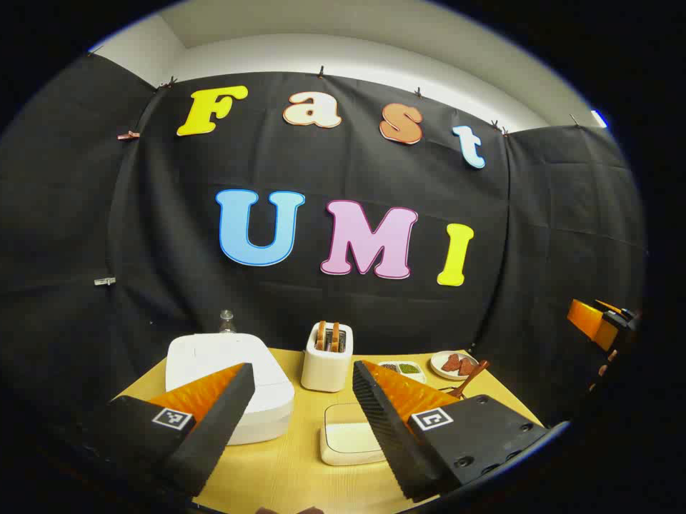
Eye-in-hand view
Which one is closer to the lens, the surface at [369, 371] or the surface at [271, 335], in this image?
surface at [369, 371]
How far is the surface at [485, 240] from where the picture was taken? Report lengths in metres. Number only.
0.888
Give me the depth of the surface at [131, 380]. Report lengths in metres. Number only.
0.526
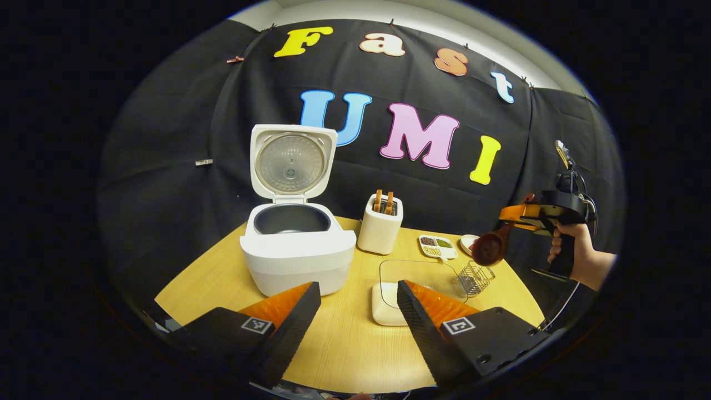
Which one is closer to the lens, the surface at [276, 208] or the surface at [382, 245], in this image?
surface at [276, 208]
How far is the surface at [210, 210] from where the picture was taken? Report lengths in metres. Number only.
0.737
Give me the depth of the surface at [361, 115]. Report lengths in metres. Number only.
0.691
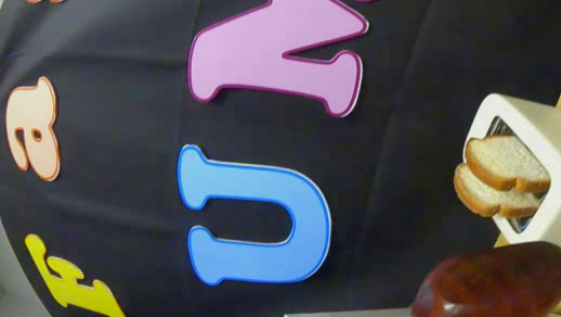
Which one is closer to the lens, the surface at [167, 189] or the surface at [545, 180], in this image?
surface at [545, 180]
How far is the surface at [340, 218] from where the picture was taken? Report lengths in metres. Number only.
0.632
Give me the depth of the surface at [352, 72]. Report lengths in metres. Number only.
0.540
